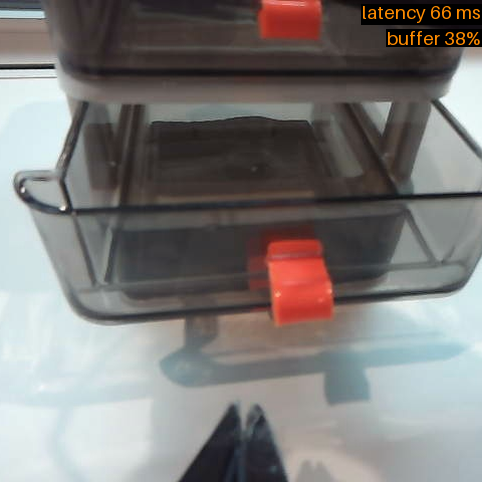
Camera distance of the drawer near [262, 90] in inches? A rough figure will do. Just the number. 6
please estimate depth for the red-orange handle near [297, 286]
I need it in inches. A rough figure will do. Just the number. 5
